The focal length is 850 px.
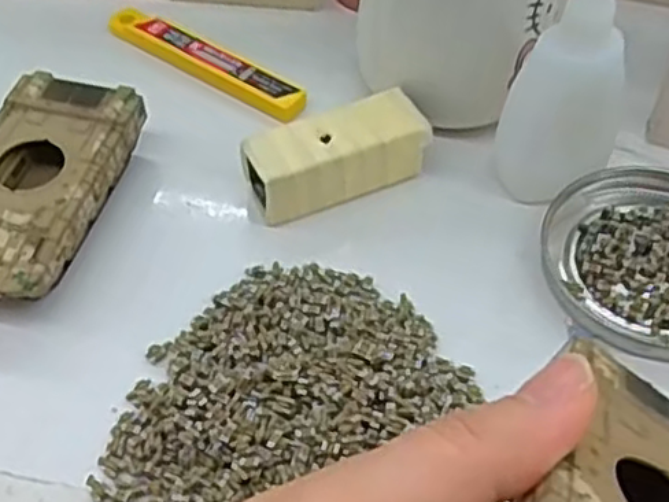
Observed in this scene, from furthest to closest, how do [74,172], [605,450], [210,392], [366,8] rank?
[366,8] → [74,172] → [210,392] → [605,450]

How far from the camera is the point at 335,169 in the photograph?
0.308 meters

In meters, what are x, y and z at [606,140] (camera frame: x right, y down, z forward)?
(0.100, -0.041, 0.316)

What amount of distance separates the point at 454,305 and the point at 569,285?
4.0 cm

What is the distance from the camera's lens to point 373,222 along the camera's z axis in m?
0.323

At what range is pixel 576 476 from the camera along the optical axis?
0.152m

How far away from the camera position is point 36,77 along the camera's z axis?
1.082ft

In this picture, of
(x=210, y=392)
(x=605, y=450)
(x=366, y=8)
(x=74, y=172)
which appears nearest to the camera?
(x=605, y=450)

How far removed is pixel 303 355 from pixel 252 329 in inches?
0.77

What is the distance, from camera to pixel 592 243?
1.006 feet

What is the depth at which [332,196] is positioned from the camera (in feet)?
1.044

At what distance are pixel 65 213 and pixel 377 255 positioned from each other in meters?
0.113

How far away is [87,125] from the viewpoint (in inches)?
12.38

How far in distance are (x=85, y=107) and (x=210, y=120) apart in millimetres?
60

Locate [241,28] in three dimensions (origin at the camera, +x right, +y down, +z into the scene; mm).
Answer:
(-44, -105, 402)

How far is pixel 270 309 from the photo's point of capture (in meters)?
0.285

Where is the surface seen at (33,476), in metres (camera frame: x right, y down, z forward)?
(-0.091, 0.069, 0.257)

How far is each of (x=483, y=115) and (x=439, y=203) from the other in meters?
0.039

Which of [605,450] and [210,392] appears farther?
[210,392]

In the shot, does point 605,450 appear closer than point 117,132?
Yes

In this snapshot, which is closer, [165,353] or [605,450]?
[605,450]

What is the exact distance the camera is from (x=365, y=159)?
31.1 centimetres

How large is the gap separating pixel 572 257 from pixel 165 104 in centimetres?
18.6
